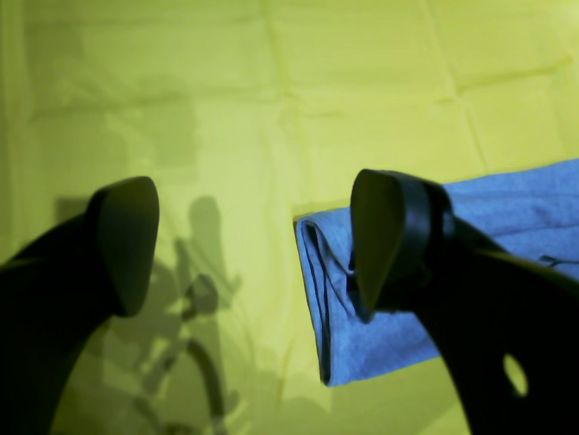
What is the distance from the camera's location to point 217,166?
30.8cm

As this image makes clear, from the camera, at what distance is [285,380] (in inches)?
11.24

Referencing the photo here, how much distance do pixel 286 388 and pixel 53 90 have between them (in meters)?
0.336

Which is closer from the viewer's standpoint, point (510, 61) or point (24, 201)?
point (24, 201)

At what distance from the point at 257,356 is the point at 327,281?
90mm

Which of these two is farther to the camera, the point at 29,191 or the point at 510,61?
the point at 510,61

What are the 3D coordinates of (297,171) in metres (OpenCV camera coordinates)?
(0.007, -0.046, 0.330)

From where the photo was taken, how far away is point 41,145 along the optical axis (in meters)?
0.266

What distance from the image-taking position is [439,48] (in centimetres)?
41.8

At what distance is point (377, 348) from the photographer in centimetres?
30.4

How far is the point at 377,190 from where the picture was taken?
0.088 metres

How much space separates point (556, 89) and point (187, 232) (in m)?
0.512

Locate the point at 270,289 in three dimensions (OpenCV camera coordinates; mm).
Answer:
(-18, 65, 298)

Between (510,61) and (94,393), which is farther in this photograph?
(510,61)

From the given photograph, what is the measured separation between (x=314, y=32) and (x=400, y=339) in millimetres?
333

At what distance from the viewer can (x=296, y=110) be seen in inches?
13.54

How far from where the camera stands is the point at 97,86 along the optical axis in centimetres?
29.0

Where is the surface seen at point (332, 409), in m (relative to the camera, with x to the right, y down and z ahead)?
(0.038, 0.170, 0.292)

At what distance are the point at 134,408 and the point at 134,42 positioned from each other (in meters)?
0.330

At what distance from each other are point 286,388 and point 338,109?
0.923ft

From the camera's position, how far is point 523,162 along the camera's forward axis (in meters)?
0.415
